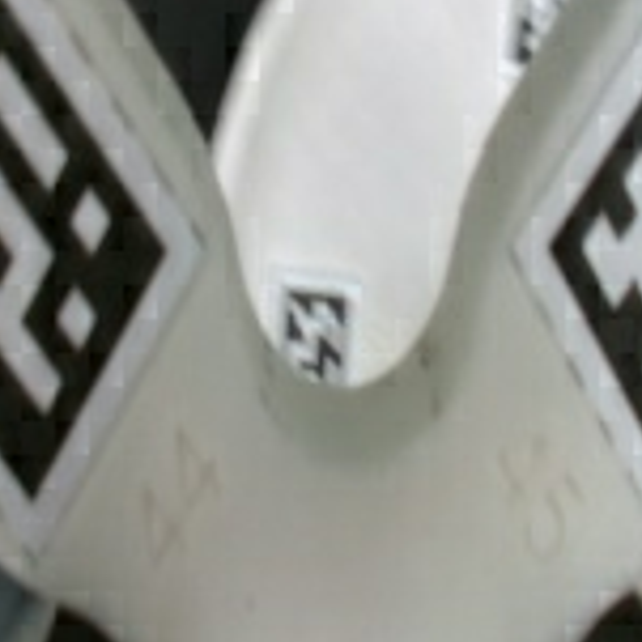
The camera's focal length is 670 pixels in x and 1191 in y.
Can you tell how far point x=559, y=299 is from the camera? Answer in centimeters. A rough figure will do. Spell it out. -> Seven centimetres.
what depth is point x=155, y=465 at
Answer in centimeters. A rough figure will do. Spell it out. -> Seven centimetres.
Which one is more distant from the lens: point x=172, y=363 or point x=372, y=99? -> Point x=372, y=99.
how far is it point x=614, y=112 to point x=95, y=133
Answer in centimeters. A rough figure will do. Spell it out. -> Five centimetres.
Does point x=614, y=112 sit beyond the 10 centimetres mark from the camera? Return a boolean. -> False
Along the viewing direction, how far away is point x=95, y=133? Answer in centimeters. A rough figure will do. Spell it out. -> Six centimetres.
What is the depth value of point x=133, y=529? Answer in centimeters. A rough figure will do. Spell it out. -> Seven centimetres.
